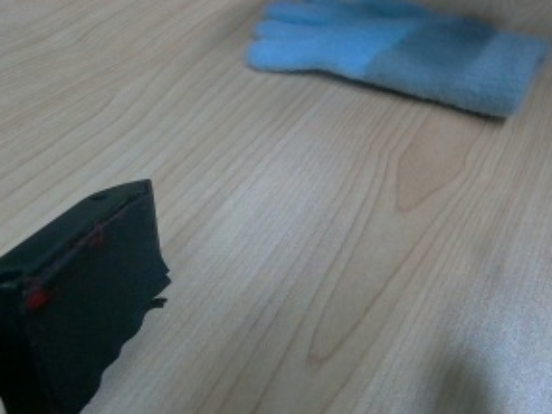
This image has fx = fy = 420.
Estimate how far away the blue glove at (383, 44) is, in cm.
20.0
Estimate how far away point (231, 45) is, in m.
0.21
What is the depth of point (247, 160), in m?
0.16
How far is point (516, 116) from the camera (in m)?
0.18
